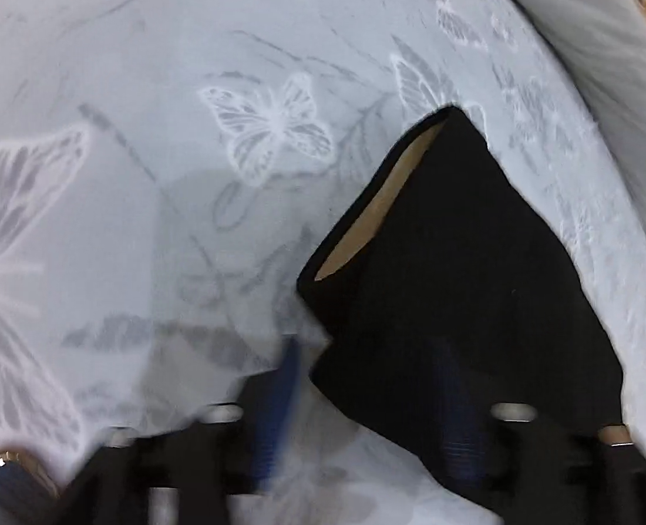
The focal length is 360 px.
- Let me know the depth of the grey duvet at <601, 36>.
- About 475 mm.
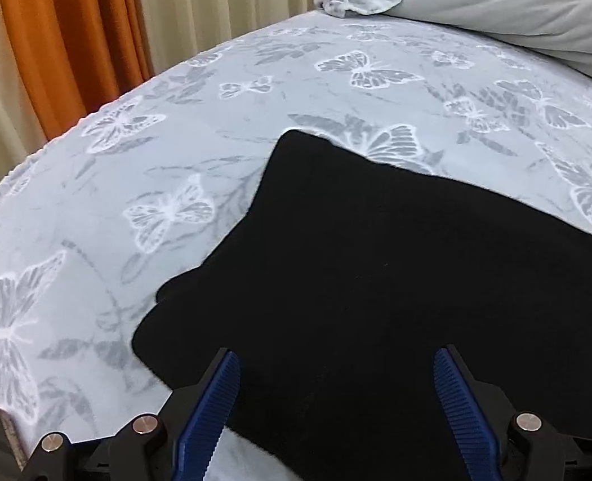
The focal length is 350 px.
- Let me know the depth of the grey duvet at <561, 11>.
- About 434 mm.
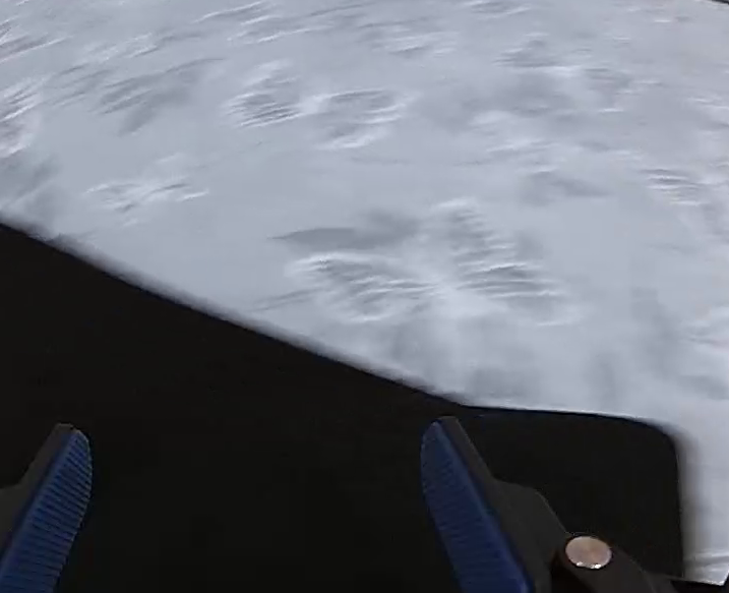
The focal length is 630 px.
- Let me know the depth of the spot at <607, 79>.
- About 533 mm.
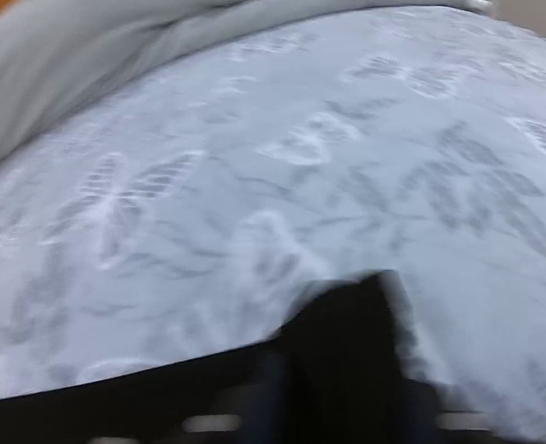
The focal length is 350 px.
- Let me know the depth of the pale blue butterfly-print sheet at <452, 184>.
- About 172 mm.
